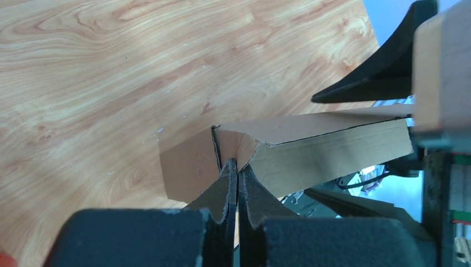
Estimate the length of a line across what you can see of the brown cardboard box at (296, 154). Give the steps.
Real size ≈ 29.2 cm
Opposite edges: (162, 169), (410, 142)
Size in pixels = √((410 − 162)² + (169 − 142)²) = 249 px
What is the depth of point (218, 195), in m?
0.089
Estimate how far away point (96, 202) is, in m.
0.279
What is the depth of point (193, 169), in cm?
22.5
